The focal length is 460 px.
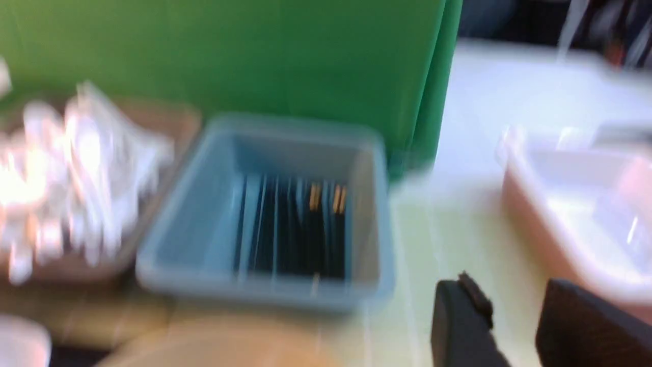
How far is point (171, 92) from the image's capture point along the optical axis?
1.921 ft

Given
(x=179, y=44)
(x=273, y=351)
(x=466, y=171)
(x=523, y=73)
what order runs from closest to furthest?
(x=273, y=351) → (x=179, y=44) → (x=466, y=171) → (x=523, y=73)

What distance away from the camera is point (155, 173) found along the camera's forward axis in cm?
48.0

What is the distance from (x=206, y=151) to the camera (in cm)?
50.8

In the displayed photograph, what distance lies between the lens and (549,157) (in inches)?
22.41

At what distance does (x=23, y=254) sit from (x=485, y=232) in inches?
18.65

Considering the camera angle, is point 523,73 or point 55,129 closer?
point 55,129

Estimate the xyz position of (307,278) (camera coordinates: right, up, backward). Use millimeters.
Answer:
(-28, -89, -477)

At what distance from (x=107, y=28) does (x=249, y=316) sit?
37.1 cm

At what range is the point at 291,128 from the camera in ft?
1.857

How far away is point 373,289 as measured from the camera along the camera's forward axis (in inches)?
14.96

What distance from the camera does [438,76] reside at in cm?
55.0

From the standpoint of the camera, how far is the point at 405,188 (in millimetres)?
622

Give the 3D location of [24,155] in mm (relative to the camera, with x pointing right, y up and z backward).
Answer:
(-282, 33, -421)

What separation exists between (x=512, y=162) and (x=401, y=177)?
15.0cm

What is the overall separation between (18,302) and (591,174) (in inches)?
25.88

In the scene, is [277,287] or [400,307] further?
[400,307]

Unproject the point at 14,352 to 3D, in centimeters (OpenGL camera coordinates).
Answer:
(-26.2, -13.1, -37.6)

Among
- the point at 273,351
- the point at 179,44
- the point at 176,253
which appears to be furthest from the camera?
the point at 179,44

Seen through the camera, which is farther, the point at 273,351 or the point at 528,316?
the point at 528,316

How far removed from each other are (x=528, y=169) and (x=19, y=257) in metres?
0.498

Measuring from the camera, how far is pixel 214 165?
0.523 m

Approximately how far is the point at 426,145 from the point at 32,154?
0.444 meters
